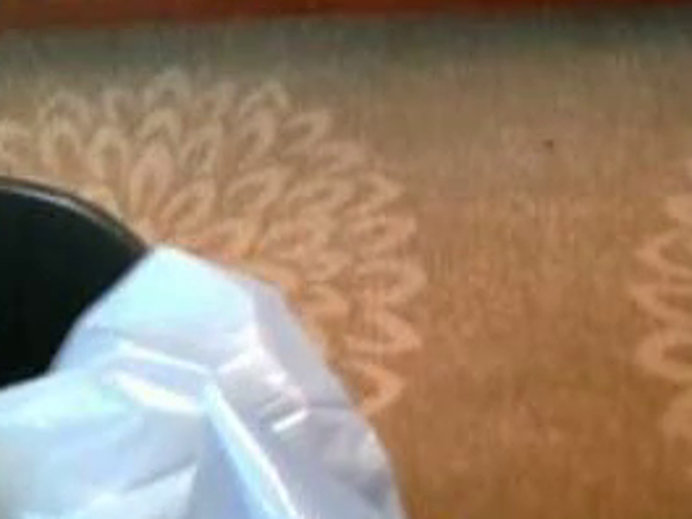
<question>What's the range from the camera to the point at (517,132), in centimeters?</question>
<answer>75.3 centimeters.</answer>
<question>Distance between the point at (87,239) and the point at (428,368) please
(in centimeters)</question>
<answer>My estimate is 32.2 centimeters.</answer>
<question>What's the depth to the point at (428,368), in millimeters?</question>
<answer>The point at (428,368) sits about 602 millimeters away.</answer>
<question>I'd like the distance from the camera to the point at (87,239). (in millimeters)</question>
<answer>Depth: 325 millimeters.</answer>
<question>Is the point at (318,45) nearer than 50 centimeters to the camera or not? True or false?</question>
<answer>false</answer>
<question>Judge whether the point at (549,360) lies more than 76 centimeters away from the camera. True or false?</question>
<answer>false</answer>
